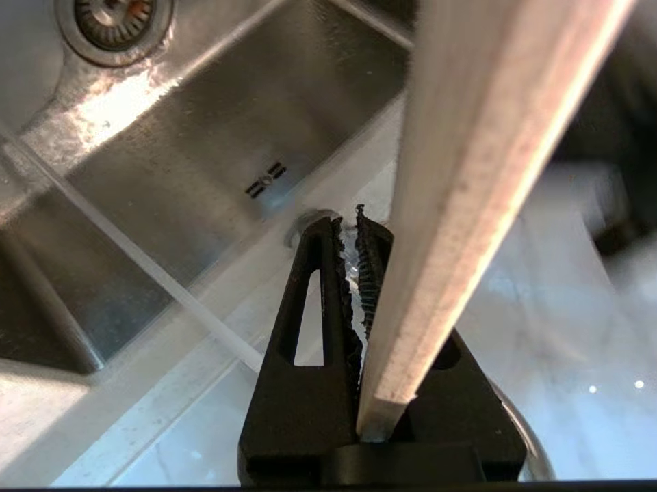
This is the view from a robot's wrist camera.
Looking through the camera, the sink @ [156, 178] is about 18.4in away.
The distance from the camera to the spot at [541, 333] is 19.7in.
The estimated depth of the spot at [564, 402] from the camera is 18.6in.
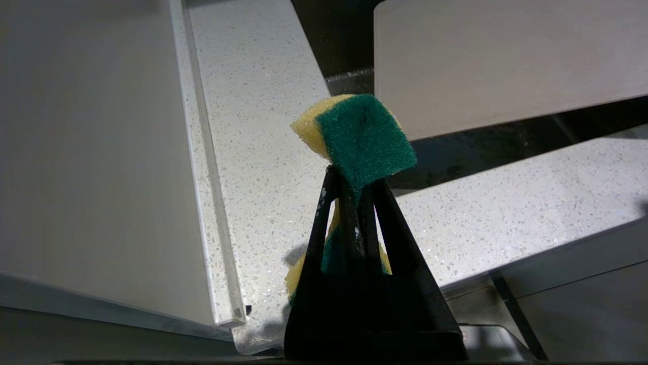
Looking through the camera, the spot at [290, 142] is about 14.6in away.
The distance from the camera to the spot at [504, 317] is 42.1in.
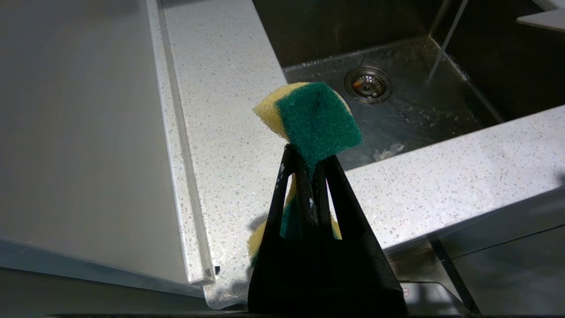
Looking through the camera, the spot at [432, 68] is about 28.9in away.
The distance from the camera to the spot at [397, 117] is 26.3in.
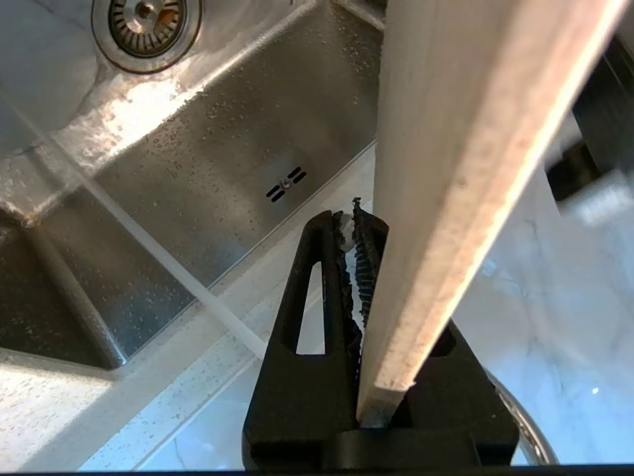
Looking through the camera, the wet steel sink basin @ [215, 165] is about 18.9in away.
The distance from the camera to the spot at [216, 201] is 18.4in.
